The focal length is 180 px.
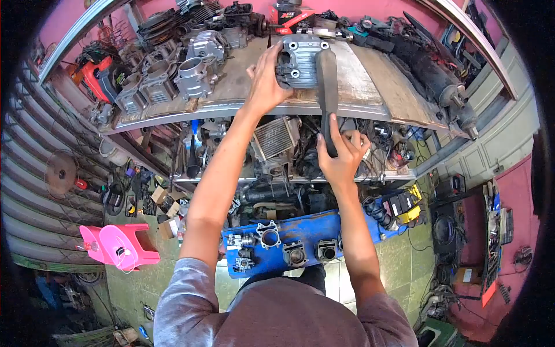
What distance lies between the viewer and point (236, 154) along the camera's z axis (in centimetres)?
34.7

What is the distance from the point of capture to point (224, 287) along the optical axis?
113.8cm

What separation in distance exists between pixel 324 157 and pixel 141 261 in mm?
1501

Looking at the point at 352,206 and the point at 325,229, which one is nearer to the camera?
the point at 352,206

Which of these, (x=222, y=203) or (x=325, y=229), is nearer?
(x=222, y=203)

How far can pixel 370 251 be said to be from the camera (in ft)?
1.08

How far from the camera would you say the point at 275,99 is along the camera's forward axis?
0.35 m

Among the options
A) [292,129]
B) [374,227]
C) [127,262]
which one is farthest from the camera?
[127,262]

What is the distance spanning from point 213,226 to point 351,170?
0.925 feet

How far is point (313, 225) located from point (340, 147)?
2.192ft

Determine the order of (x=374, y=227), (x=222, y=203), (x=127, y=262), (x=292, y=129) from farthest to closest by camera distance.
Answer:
(x=127, y=262) > (x=374, y=227) > (x=292, y=129) > (x=222, y=203)

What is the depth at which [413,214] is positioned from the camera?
741 millimetres

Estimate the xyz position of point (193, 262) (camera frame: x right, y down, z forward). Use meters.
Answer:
(-0.123, 0.138, 0.234)

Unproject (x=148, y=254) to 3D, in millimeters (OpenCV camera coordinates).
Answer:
(-990, 638, 1058)

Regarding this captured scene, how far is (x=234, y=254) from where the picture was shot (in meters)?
0.81

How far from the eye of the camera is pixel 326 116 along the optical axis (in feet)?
1.02

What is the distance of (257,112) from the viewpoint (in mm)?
350

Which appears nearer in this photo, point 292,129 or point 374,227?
point 292,129

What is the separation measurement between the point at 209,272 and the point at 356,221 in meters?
0.30

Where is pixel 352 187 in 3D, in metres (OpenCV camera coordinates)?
(0.166, 0.028, 0.342)

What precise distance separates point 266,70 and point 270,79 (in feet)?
0.06

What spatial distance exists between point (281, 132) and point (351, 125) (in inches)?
17.29

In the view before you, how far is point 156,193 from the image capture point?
1.28m
